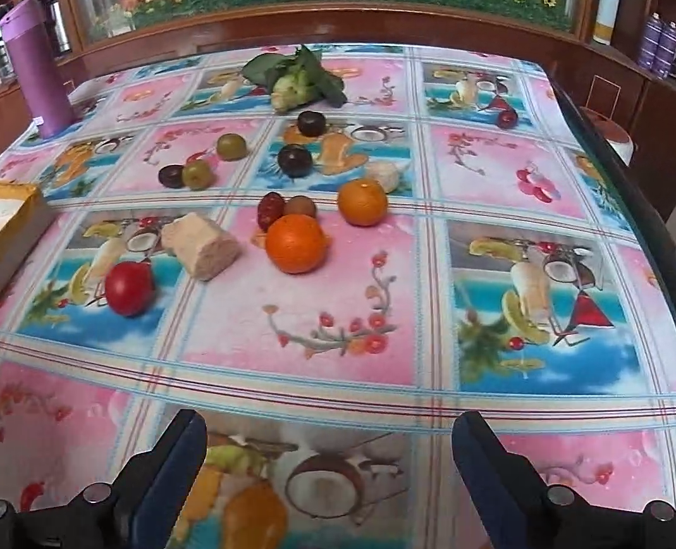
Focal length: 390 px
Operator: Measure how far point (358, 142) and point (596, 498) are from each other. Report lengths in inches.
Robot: About 12.5 in.
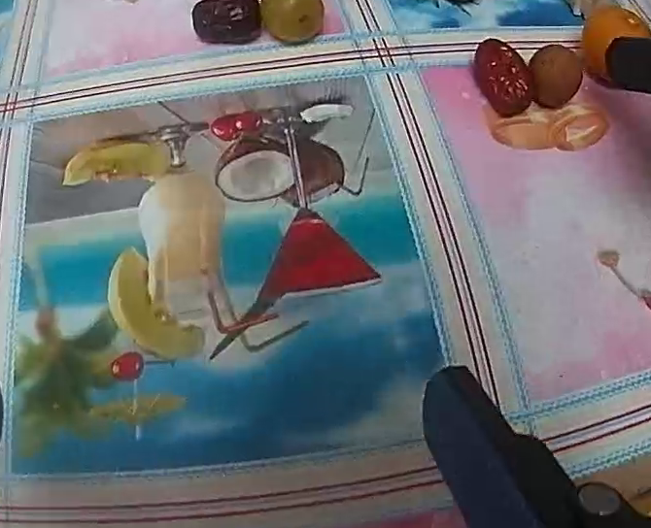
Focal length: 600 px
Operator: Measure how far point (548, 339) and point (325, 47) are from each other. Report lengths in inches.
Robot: About 5.2 in.
